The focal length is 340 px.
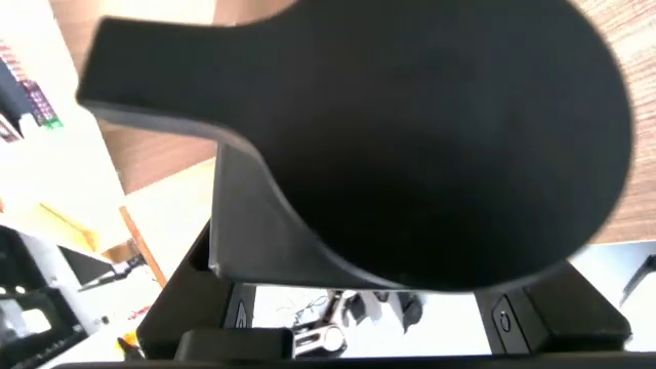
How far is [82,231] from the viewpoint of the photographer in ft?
4.309

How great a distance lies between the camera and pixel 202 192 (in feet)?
2.605
